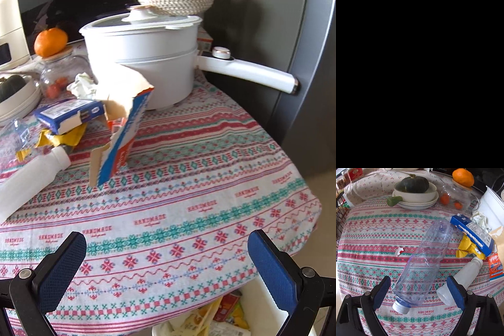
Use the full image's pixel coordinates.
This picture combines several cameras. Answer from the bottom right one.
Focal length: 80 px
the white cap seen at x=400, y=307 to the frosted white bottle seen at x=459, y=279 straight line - 0.135 meters.
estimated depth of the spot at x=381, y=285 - 0.083 meters.
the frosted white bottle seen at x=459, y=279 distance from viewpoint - 0.151 meters.
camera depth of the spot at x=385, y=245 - 0.191 meters.
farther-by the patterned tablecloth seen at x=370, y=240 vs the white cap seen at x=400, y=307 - 0.072 meters.
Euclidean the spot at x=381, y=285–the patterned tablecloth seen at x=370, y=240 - 0.159 meters.
